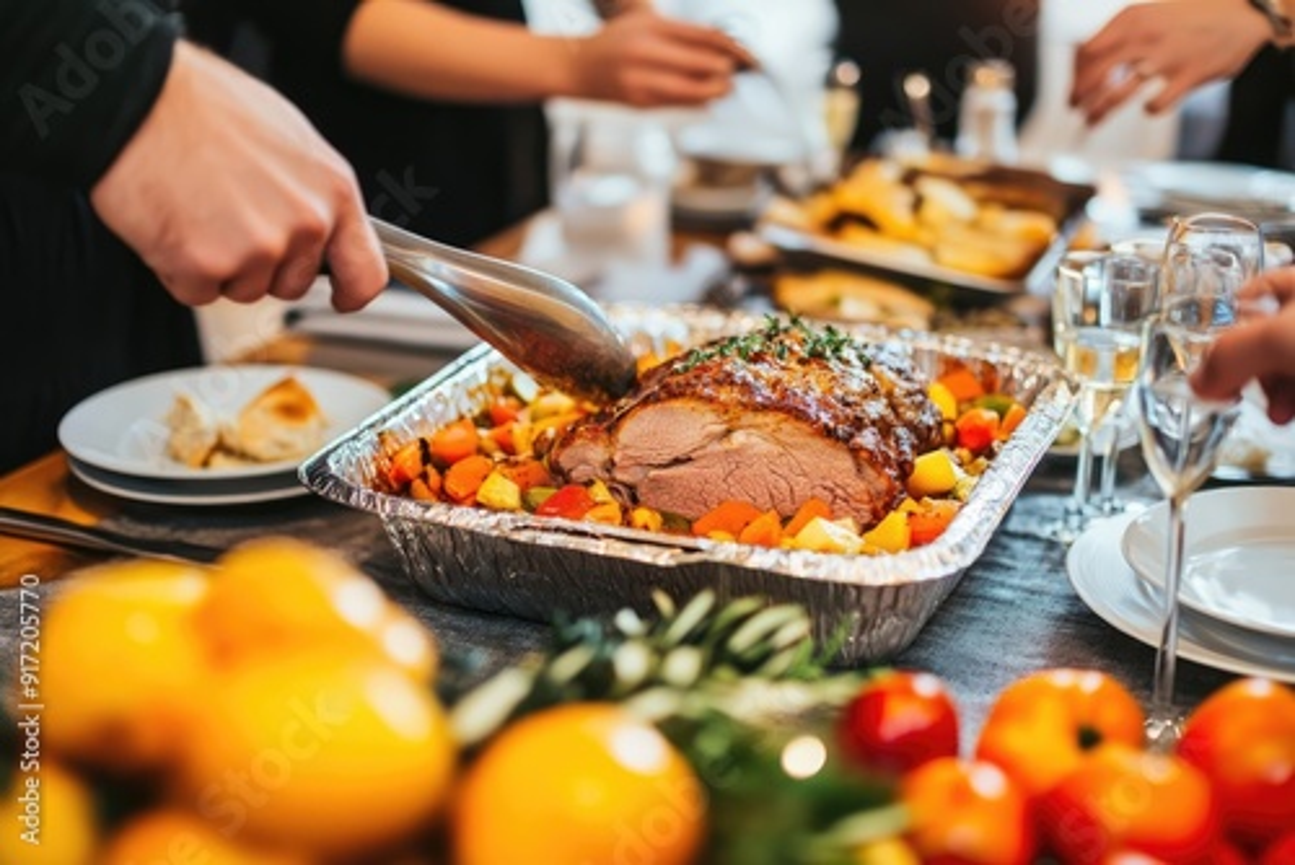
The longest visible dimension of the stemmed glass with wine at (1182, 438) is 0.23 m.
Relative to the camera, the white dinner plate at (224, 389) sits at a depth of 1.68 m.
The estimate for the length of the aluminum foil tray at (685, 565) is 0.37 m.
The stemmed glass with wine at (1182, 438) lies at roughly 1.14 m from the camera.
